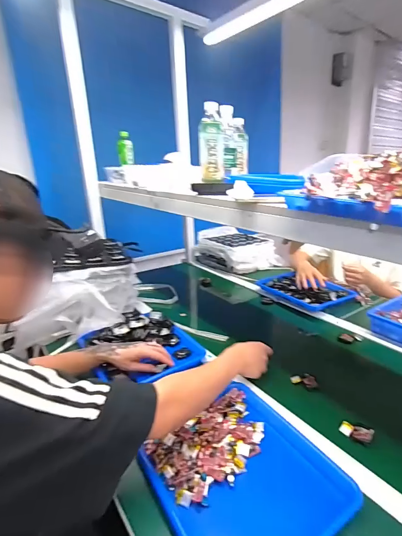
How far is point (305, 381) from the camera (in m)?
0.737
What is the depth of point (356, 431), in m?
0.598
